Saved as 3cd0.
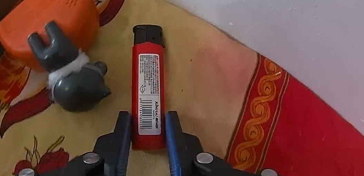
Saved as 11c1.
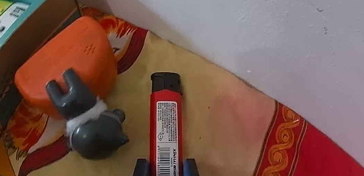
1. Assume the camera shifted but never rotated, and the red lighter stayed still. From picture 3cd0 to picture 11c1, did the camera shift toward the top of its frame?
Yes.
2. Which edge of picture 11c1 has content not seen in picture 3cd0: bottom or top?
Top.
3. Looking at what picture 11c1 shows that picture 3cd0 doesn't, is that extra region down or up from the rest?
Up.
